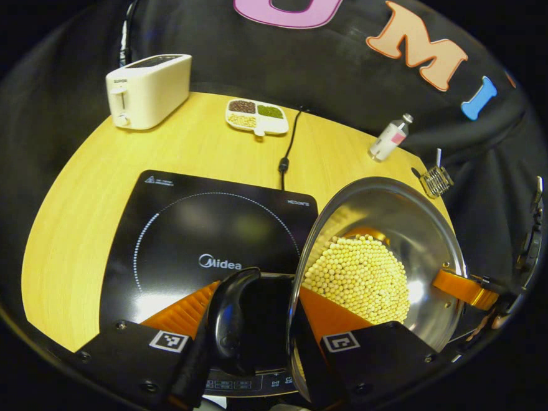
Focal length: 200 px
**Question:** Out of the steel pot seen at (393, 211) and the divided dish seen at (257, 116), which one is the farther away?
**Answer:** The divided dish.

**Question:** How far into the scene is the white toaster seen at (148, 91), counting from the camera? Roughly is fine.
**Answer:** 26 centimetres.

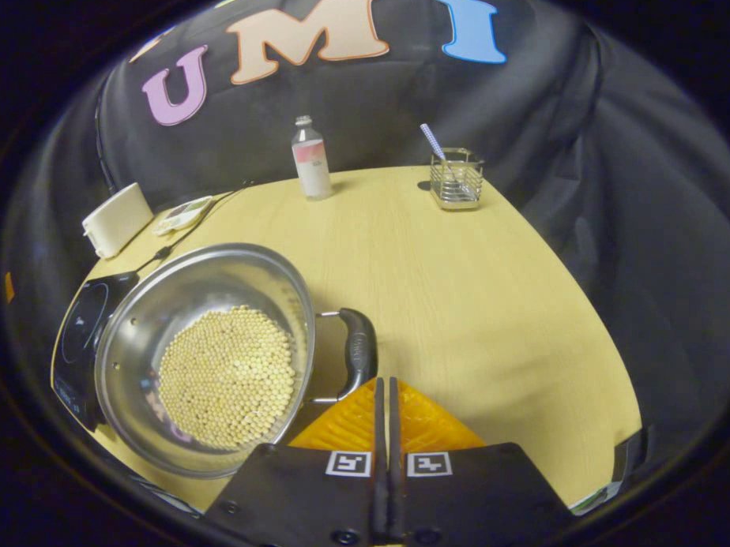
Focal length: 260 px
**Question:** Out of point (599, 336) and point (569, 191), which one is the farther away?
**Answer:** Point (569, 191).

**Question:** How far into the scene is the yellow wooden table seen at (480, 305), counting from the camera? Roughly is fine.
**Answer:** 25 centimetres.

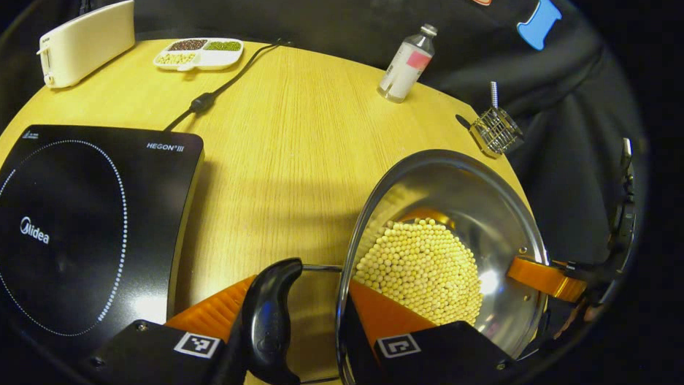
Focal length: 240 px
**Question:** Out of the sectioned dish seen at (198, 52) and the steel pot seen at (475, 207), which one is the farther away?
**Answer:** The sectioned dish.

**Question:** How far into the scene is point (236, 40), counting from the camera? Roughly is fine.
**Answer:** 35 centimetres.

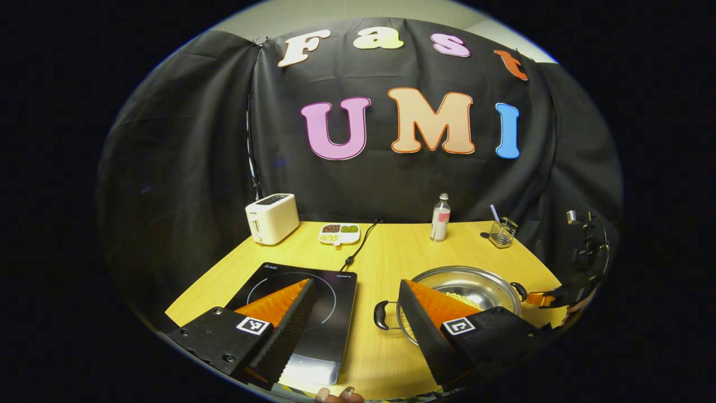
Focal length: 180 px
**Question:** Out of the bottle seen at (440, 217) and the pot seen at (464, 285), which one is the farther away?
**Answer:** The bottle.

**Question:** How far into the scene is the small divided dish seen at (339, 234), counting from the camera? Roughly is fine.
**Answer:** 65 centimetres.

